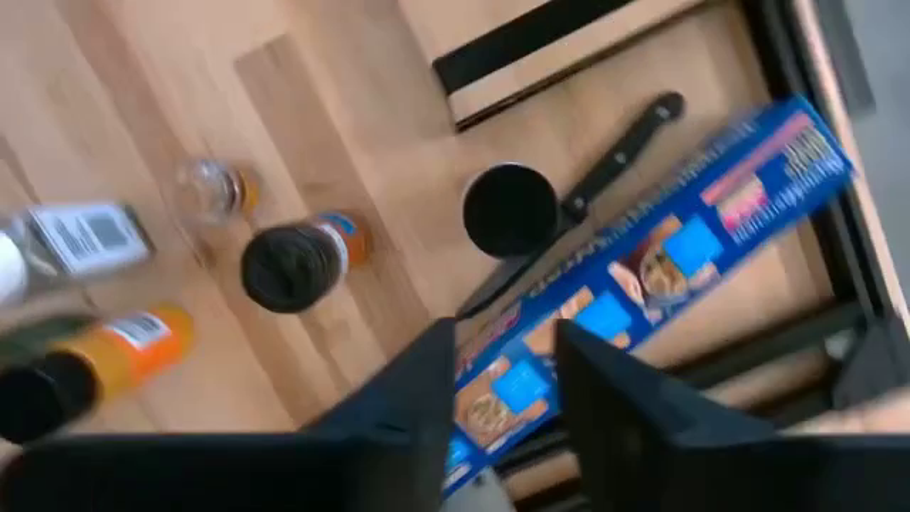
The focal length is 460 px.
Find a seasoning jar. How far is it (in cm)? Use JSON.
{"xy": [302, 255], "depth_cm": 22.0}
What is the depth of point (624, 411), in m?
0.07
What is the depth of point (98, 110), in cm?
31.0
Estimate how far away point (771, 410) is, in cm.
33.0
